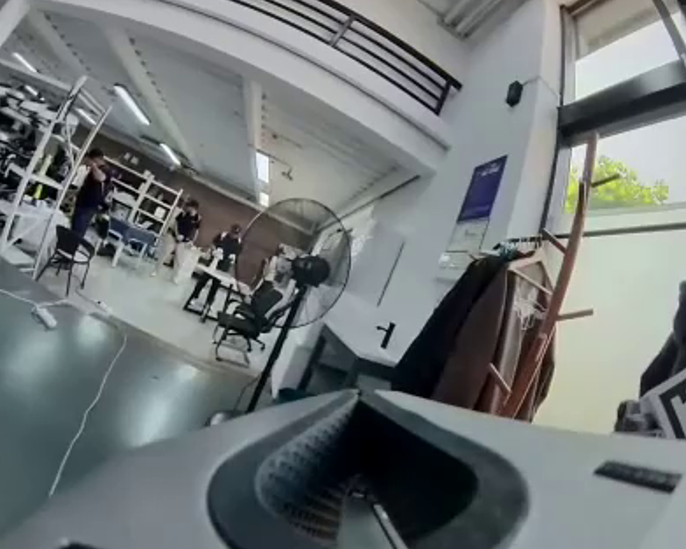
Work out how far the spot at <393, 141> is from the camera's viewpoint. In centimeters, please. Around 210.5 centimeters.
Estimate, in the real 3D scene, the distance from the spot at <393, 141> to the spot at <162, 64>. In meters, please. Around 3.226 meters.
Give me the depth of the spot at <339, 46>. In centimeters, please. Around 213.2 centimeters.
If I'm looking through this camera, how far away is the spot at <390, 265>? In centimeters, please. Around 226.1 centimeters.
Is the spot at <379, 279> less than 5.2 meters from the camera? Yes.
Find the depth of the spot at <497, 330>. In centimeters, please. Around 79.3 centimeters.
